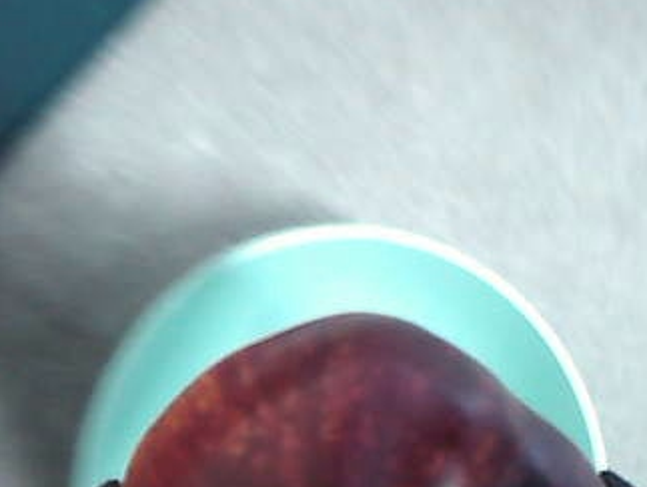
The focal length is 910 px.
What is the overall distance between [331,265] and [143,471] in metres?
0.12

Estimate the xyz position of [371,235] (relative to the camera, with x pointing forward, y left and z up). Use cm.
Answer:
(21.9, -1.2, 0.2)

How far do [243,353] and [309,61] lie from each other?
0.20 m

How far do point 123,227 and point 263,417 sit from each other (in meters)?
0.18

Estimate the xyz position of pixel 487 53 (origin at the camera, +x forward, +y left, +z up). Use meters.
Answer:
(0.307, -0.055, 0.064)

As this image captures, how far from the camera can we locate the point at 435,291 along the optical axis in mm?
227

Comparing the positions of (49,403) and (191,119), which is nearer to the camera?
(49,403)

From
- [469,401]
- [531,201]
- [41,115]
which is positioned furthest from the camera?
[531,201]

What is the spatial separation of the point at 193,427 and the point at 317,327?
1.8cm

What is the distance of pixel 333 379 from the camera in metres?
0.10

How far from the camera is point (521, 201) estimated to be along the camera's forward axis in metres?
0.29

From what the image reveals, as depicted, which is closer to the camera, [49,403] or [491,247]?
[49,403]

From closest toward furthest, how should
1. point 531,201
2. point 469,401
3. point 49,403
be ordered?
point 469,401 → point 49,403 → point 531,201

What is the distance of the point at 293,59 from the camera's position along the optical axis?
11.50 inches

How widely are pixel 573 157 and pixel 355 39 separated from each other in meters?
0.08

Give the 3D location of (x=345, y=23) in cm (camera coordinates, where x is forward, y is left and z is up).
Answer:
(30.0, -0.7, 7.2)

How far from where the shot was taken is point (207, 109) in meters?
0.28

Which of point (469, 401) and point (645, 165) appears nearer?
point (469, 401)

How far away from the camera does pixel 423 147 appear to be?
292 millimetres

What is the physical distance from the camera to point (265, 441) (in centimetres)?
9.4

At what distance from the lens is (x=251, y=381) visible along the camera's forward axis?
0.10 metres

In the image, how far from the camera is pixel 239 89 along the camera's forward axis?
285mm
